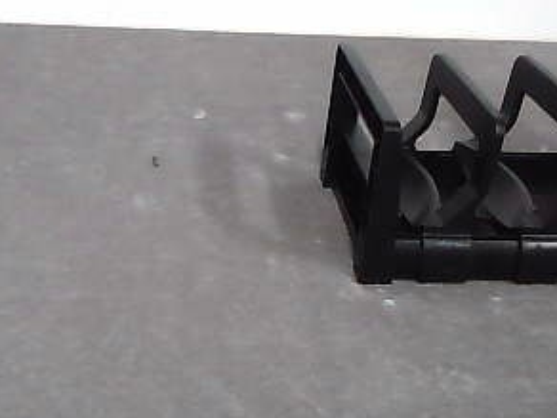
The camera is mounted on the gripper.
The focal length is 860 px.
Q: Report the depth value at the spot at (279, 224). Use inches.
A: Roughly 17.8 in.
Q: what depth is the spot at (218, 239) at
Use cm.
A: About 43.2 cm from the camera.
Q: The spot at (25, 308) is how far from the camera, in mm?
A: It's roughly 361 mm from the lens.
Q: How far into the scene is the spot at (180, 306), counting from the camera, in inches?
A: It's 14.7 in away.
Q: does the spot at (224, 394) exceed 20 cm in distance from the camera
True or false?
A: true
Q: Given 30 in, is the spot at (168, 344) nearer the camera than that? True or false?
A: true
